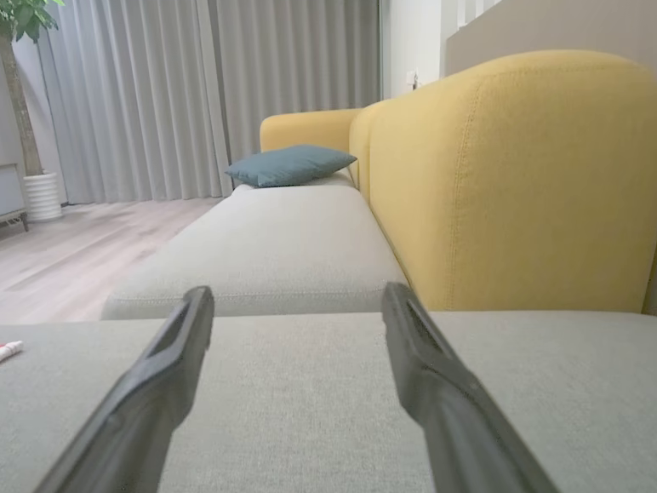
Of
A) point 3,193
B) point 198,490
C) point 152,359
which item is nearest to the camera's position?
point 152,359

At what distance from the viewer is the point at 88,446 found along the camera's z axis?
0.061 metres

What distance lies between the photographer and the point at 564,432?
30.0 cm

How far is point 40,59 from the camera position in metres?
3.534

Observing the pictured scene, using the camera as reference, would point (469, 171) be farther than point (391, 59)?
No

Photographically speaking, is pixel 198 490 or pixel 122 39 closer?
pixel 198 490

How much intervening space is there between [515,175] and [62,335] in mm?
606

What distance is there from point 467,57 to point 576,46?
70.3 cm

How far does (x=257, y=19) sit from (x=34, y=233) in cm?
242.2

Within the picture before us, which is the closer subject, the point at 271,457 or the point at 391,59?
the point at 271,457

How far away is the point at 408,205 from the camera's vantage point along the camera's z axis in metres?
0.819

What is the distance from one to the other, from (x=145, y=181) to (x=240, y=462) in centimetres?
400.0

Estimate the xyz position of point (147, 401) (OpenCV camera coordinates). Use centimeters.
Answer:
(-3.3, 2.8, 7.2)

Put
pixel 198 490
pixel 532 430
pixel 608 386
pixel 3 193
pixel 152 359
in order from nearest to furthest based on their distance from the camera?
pixel 152 359
pixel 198 490
pixel 532 430
pixel 608 386
pixel 3 193

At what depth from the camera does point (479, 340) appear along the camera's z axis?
43.5 centimetres

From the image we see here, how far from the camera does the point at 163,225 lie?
2.789m

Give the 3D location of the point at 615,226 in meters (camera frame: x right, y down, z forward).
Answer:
(0.384, -0.026, 0.591)

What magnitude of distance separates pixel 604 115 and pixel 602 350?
313 millimetres

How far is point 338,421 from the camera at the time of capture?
0.309 meters

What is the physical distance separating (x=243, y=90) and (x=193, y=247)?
10.215 feet

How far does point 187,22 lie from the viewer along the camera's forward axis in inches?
137.24

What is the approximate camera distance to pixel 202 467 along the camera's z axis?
0.880 feet

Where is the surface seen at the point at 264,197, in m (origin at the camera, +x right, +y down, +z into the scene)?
(-0.226, -0.172, 1.463)
